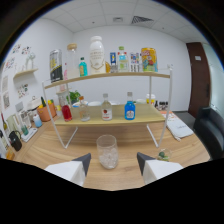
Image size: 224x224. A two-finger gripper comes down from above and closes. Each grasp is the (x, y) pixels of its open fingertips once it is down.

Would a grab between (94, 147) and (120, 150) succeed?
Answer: Yes

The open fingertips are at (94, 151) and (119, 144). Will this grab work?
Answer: Yes

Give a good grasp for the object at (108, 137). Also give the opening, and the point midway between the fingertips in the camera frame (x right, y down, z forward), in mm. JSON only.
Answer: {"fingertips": [[94, 149], [119, 145]], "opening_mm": 83, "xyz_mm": [-15, 113, 266]}

